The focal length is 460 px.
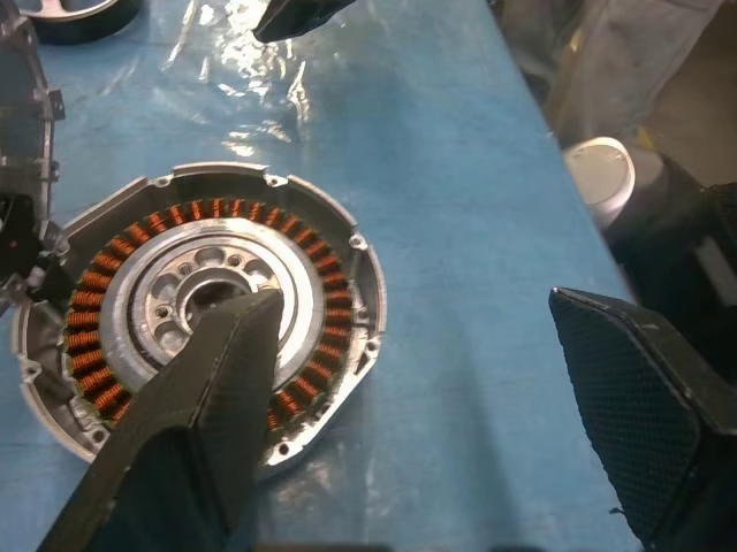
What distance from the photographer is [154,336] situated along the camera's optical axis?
116mm

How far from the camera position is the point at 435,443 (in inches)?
5.71

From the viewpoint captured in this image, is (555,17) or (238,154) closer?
(238,154)

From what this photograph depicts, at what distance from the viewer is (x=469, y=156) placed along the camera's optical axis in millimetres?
212

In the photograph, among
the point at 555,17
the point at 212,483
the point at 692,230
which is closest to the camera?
the point at 212,483

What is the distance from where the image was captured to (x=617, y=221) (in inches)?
13.50

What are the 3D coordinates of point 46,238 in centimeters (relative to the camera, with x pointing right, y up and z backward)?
(-8.2, 1.0, -11.3)

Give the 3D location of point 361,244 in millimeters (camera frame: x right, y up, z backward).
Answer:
(-2, 10, -136)

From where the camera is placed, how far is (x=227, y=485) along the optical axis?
6.8cm

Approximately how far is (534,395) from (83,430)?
13.7 centimetres

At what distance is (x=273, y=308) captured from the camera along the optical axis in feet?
0.326

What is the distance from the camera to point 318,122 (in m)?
0.207

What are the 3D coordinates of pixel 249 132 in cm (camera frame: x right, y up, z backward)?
(-5.2, 6.4, -19.7)

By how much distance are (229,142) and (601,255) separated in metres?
0.169

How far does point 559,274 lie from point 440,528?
11.0 cm

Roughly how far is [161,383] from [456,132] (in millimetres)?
190

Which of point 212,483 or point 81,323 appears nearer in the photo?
point 212,483

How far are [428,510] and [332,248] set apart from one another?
0.085 m

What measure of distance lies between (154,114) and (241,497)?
0.176 m

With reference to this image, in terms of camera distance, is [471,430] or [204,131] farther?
[204,131]

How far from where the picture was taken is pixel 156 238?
0.130 m

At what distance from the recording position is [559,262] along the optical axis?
19.1cm

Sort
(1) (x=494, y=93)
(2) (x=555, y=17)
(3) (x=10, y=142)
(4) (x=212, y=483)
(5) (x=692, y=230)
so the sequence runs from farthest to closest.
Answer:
1. (2) (x=555, y=17)
2. (5) (x=692, y=230)
3. (1) (x=494, y=93)
4. (3) (x=10, y=142)
5. (4) (x=212, y=483)
